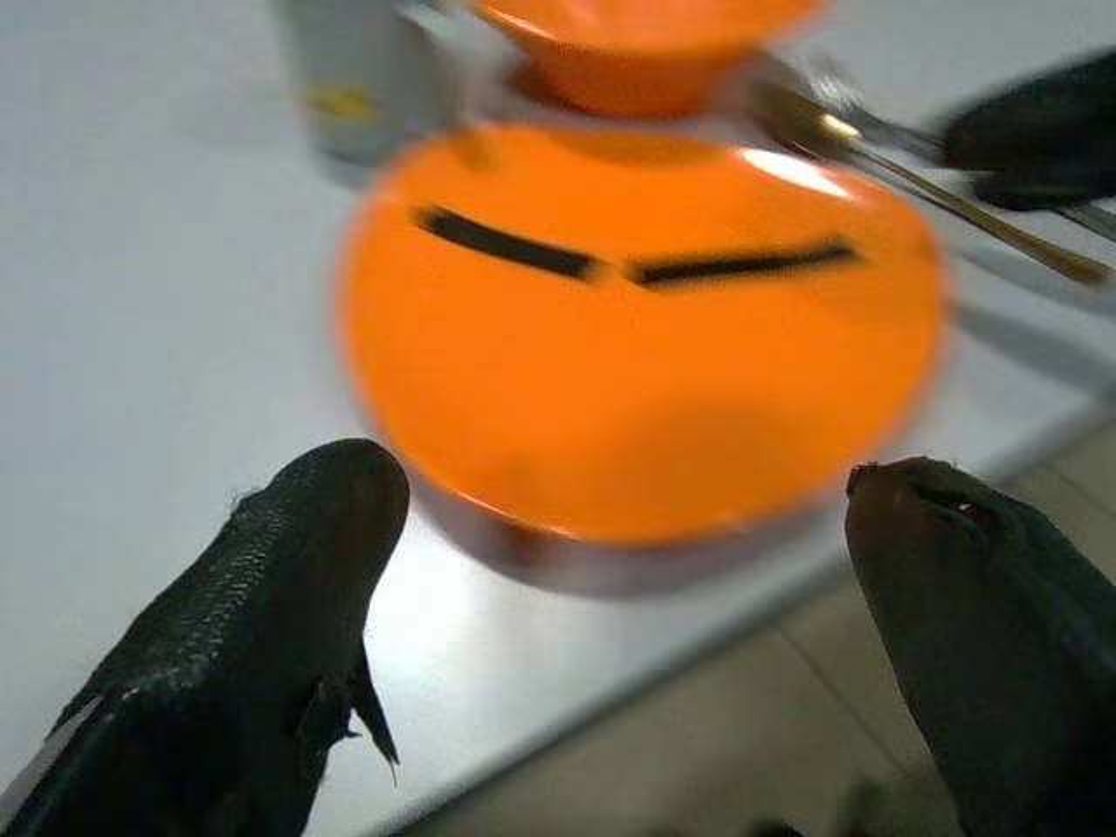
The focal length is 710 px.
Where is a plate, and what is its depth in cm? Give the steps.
Position in the image: (628, 333)
Edge pixels: (338, 292), (925, 385)
Apparent span = √((925 - 338)² + (385 - 292)²) = 594 px
Real span ≈ 20.6 cm
Distance from the camera = focal length × real span / apparent span = 710 × 20.6 / 594 = 24.6 cm
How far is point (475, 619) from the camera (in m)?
0.197
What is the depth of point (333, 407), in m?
0.243
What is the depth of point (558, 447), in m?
0.225
